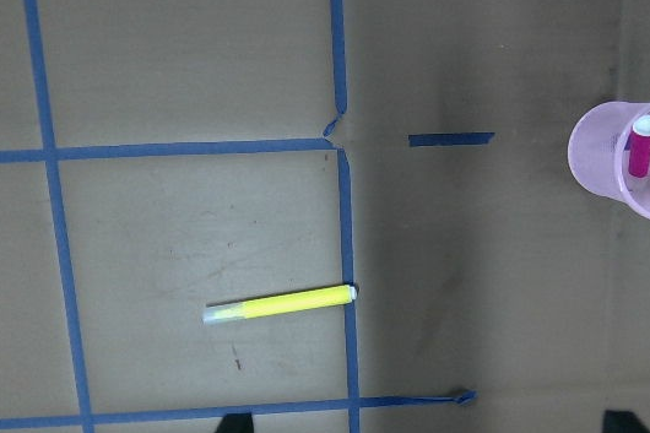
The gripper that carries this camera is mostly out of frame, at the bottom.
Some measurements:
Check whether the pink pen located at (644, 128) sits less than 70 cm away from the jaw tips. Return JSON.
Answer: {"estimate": true}
